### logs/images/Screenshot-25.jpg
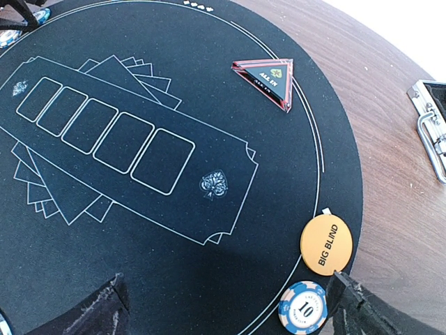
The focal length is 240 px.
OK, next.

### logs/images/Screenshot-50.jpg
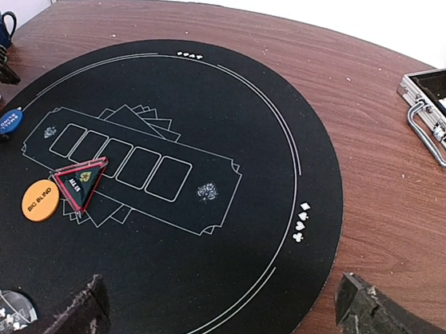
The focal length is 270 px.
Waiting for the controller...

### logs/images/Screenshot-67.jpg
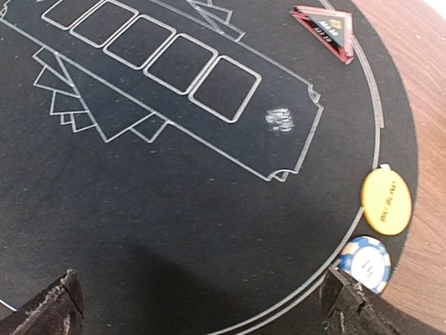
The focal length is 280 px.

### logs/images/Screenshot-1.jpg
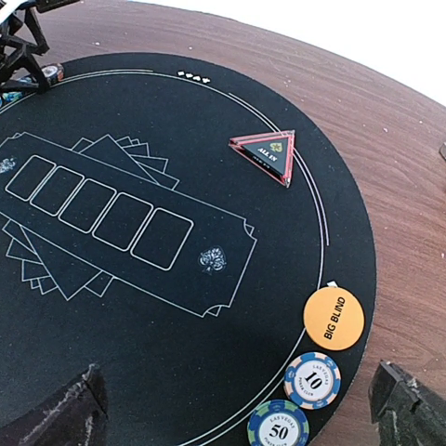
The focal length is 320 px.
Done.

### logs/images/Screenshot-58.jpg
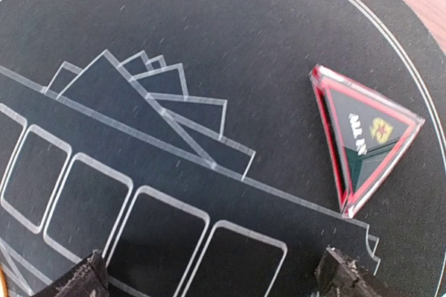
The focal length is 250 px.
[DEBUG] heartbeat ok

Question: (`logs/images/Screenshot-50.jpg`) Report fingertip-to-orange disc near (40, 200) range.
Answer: 24.3 centimeters.

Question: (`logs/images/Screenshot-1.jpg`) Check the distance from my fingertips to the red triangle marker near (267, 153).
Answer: 22.7 centimeters.

